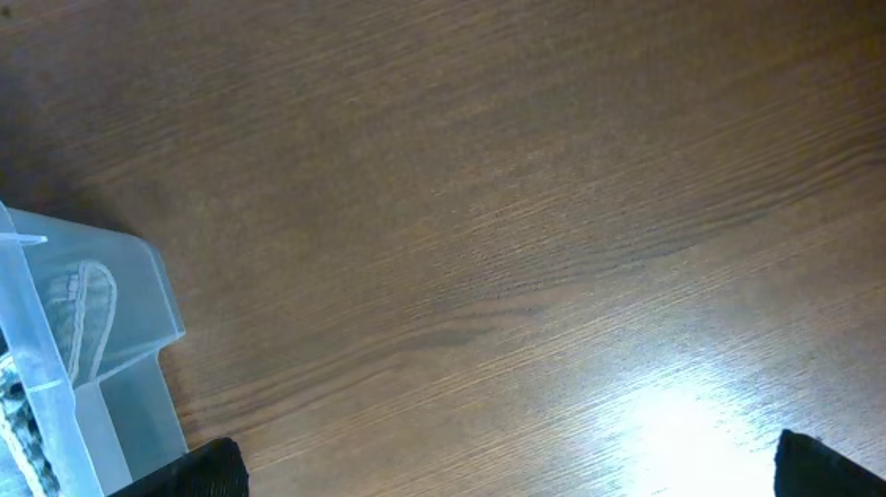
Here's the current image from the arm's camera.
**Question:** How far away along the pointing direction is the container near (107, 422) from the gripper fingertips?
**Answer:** ~93 mm

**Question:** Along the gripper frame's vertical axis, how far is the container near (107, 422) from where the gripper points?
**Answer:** 69 mm down

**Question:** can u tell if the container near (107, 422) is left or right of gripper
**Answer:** left

